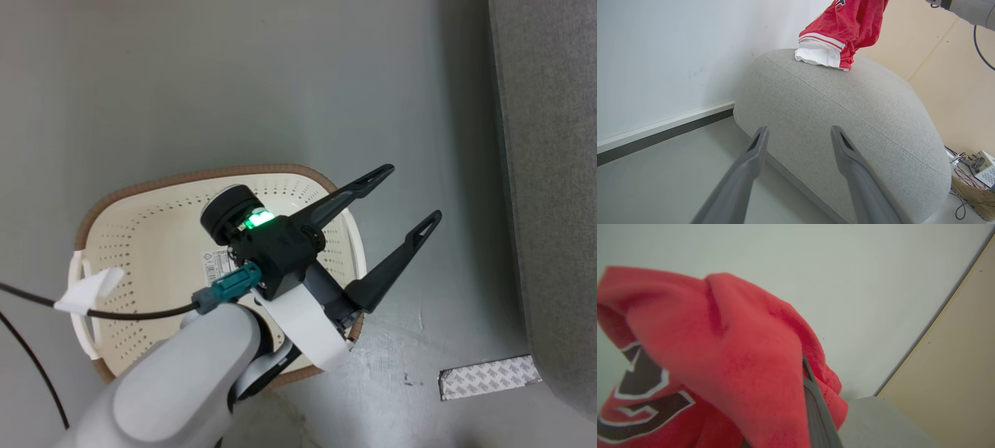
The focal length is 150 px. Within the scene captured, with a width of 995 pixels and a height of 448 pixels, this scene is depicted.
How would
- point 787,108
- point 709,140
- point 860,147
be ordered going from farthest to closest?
point 709,140, point 787,108, point 860,147

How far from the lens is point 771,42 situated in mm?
573

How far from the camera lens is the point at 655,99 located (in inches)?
14.17

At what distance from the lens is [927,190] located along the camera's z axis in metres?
0.27

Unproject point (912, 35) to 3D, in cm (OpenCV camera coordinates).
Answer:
(81.0, -57.4, 101.9)

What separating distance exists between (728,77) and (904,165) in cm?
53.8

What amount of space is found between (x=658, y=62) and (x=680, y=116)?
17.7 cm

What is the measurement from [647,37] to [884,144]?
507 millimetres

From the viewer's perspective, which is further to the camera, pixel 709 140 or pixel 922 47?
pixel 922 47

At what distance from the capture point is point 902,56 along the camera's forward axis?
1.09 m

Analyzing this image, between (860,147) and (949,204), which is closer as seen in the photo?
(860,147)

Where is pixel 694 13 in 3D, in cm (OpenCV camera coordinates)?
(-22.5, -23.1, 32.2)

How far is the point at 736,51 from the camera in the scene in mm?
474

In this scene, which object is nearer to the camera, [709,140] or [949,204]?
[709,140]

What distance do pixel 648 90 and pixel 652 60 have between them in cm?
7.6

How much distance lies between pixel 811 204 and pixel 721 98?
46.4 centimetres

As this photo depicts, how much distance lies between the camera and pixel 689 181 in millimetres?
387

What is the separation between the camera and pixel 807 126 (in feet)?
1.10

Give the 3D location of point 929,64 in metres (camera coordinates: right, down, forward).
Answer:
(0.930, -0.377, 1.024)

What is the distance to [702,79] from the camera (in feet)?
1.43

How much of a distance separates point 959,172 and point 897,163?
1253mm

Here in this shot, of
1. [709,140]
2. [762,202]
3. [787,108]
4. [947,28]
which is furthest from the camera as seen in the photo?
[947,28]

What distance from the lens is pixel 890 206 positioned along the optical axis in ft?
0.18
